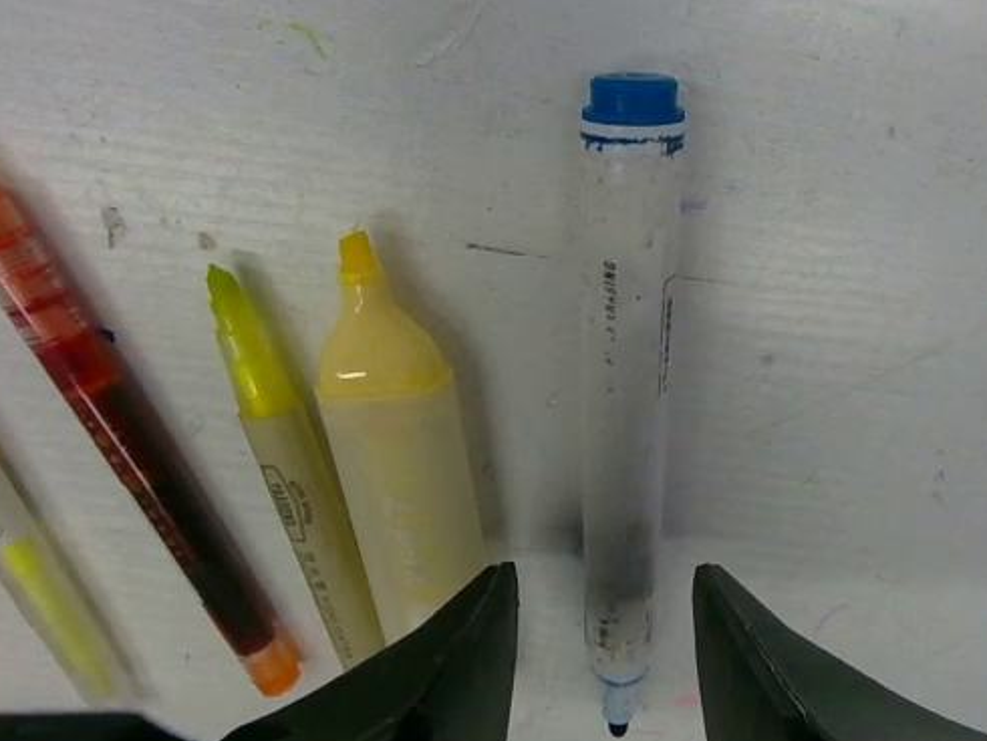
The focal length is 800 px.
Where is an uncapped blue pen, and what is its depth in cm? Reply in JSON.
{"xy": [625, 397], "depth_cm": 13.1}
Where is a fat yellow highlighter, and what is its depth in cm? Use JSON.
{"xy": [403, 478], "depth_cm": 13.8}
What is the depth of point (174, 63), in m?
0.117
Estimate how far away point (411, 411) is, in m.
0.133
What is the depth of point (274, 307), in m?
0.136
